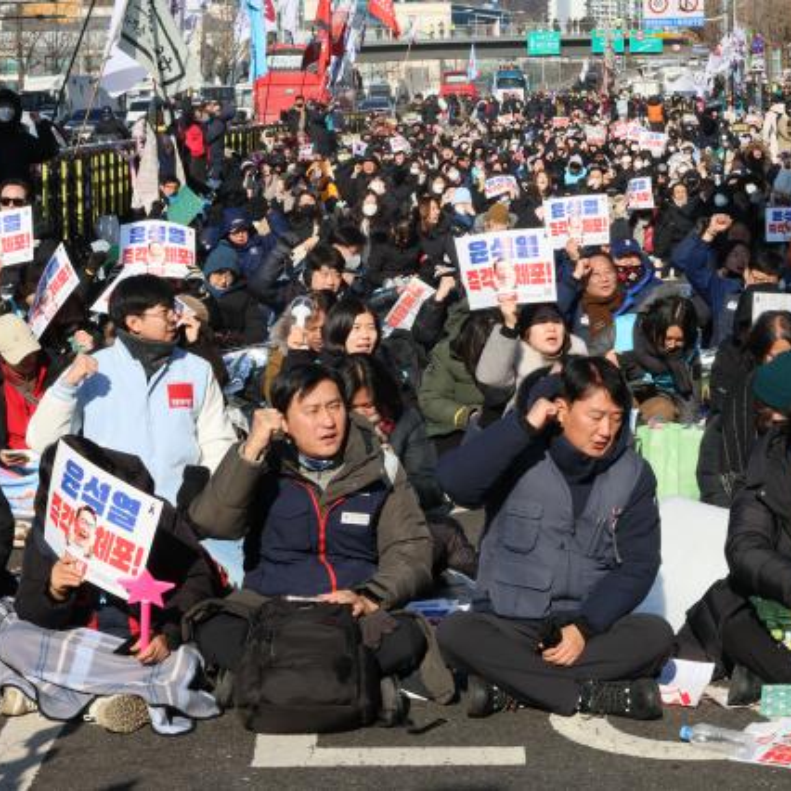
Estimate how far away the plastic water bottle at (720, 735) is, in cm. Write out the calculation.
Edge pixels: (679, 731), (751, 741)
Real size ≈ 23.4 cm
Apparent size = √((751 - 679)² + (741 - 731)²) = 73 px
Focal length ≈ 2050 px
Distance from the camera = focal length · real size / apparent size = 2050 · 23.4 / 73 = 657.1 cm
